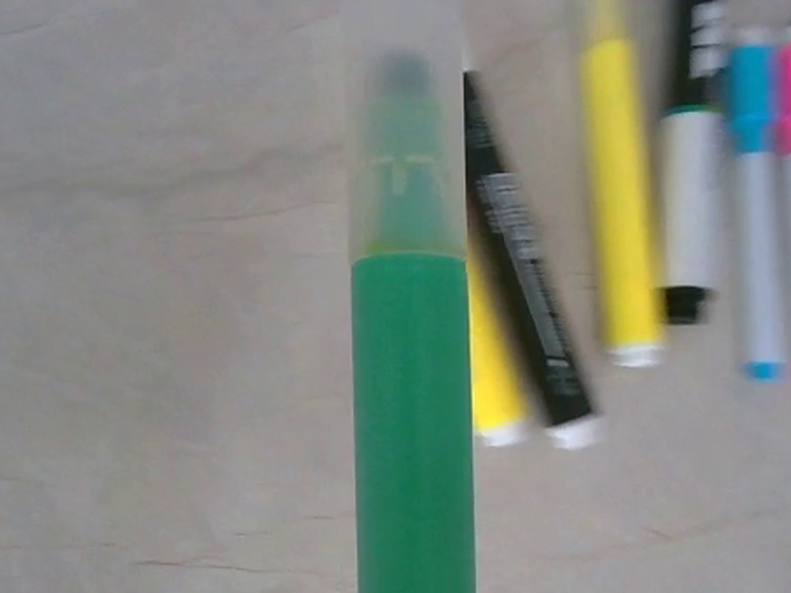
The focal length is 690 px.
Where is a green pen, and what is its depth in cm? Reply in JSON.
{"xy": [415, 527], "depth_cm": 8.2}
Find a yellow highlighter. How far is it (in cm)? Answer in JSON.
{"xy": [613, 109], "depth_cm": 20.7}
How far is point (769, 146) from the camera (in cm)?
22.0
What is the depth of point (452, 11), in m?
0.214
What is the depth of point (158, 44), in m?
0.199
